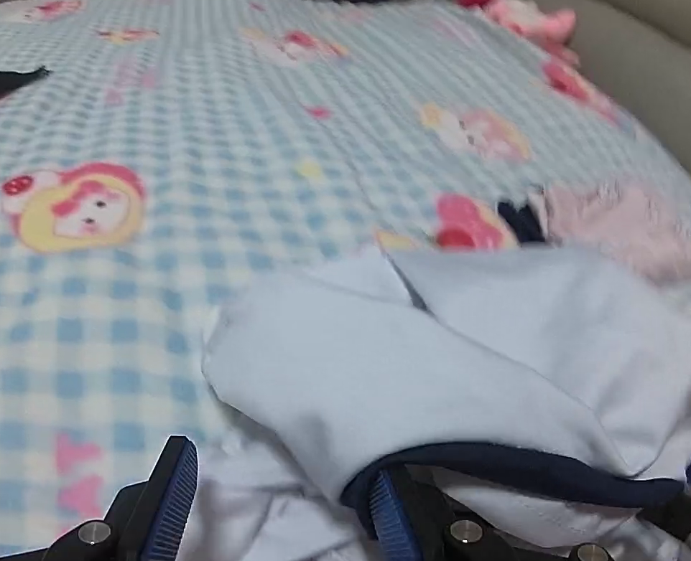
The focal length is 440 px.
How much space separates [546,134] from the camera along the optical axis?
57.3cm

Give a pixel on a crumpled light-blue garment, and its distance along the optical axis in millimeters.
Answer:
[467,359], 130 millimeters

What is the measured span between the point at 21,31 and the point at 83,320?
81.9 centimetres

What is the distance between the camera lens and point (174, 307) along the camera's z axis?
0.727 feet

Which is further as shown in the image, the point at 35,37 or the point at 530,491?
the point at 35,37

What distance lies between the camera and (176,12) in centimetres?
76.5

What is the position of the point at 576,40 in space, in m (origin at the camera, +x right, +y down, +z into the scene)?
(0.549, -0.559, 0.813)

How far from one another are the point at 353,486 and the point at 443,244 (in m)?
0.26

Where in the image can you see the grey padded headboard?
[681, 58]

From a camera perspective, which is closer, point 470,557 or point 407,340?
point 470,557

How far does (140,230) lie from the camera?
0.26m

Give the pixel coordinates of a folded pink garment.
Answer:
[617,223]

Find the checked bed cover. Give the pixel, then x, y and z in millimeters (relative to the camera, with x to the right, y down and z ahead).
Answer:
(158, 143), at (-160, -125, 355)

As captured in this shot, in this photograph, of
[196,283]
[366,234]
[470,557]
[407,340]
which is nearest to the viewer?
[470,557]

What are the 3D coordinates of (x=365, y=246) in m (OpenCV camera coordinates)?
(0.014, -0.024, 0.310)

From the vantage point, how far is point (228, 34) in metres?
0.68

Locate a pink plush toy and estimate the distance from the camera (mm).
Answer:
(531,19), 758 mm

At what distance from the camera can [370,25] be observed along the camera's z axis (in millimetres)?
870

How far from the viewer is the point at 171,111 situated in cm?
41.4

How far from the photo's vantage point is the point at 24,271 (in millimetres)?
209

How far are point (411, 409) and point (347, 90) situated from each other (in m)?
0.54

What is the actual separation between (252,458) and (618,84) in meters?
0.97
